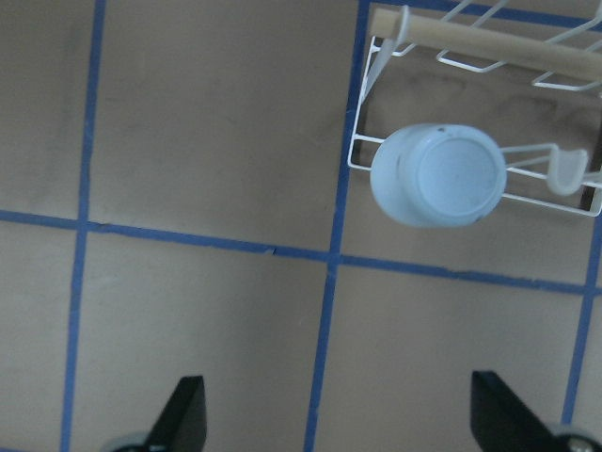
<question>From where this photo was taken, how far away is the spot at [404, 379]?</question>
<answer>41.5 centimetres</answer>
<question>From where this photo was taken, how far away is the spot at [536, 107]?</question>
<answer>39.0 centimetres</answer>
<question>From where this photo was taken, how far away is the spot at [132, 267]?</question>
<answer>41.5 centimetres</answer>
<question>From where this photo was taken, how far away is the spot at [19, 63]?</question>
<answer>40.2 centimetres</answer>
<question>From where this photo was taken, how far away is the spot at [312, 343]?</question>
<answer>41.5 centimetres</answer>
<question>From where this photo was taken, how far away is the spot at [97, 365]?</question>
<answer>42.4 centimetres</answer>
